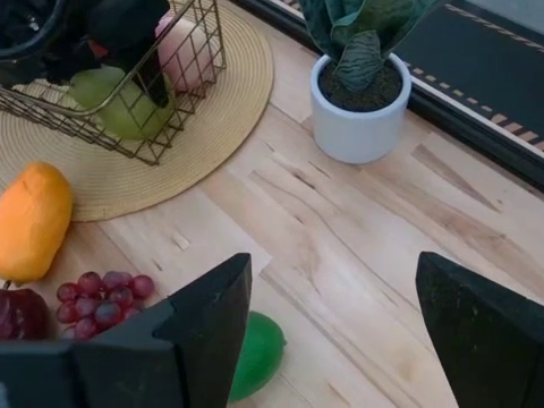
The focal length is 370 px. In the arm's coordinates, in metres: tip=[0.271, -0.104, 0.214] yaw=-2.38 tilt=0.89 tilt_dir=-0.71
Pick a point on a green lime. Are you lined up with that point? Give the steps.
Green lime: at (263, 347)
Spot straight below the gripper: (342, 363)
Gap right in the picture ≈ -0.055 m
Gap up in the picture ≈ 0.004 m
Picture right, in the arm's axes = (cos(yaw), sin(yaw)) = (cos(-2.38), sin(-2.38)) = (-0.724, -0.690)
Picture up, in the arm's axes = (-sin(yaw), cos(yaw)) = (0.690, -0.724)
Move = gap right * picture right + gap up * picture up = -0.055 * (-0.724, -0.690) + 0.004 * (0.690, -0.724) = (0.043, 0.035) m
Target = tip + move = (0.271, -0.104) + (0.043, 0.035) = (0.314, -0.069) m
Length of the move = sqrt(0.043^2 + 0.035^2) = 0.055 m
Lined up (within 0.02 m)? 0.055 >= 0.02, so no
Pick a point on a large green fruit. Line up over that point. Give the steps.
Large green fruit: at (94, 81)
Spot straight below the gripper: (342, 363)
Gap right in the picture ≈ -0.224 m
Gap up in the picture ≈ 0.240 m
Picture right, in the arm's axes = (cos(yaw), sin(yaw)) = (cos(-2.38), sin(-2.38)) = (-0.724, -0.690)
Picture up, in the arm's axes = (-sin(yaw), cos(yaw)) = (0.690, -0.724)
Move = gap right * picture right + gap up * picture up = -0.224 * (-0.724, -0.690) + 0.240 * (0.690, -0.724) = (0.328, -0.019) m
Target = tip + move = (0.271, -0.104) + (0.328, -0.019) = (0.599, -0.123) m
Length of the move = sqrt(0.328^2 + (-0.019)^2) = 0.329 m
Lined up before the move (within 0.02 m)? 0.329 >= 0.02, so no
